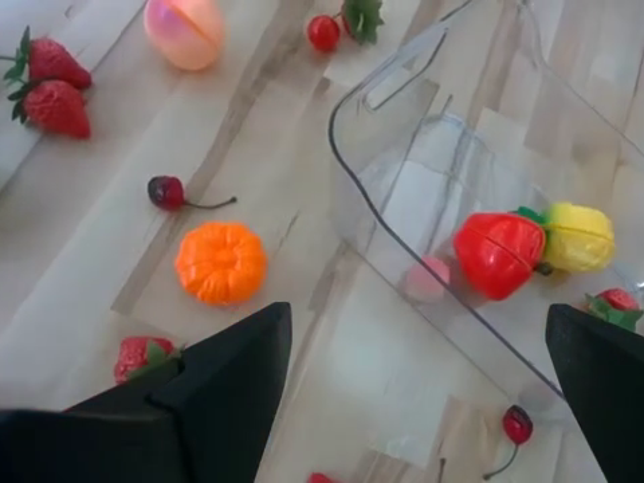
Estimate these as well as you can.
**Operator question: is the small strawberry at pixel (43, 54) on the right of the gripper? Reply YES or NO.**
NO

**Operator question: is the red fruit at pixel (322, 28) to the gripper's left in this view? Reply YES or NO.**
YES

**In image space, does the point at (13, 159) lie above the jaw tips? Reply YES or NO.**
YES

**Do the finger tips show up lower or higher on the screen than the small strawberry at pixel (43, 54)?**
lower

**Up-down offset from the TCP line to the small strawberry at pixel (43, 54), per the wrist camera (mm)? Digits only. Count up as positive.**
+77

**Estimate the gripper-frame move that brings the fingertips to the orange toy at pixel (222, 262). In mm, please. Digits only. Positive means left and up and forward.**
(+103, -39, +135)

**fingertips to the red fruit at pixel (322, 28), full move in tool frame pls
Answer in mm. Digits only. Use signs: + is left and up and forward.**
(+58, +100, +280)

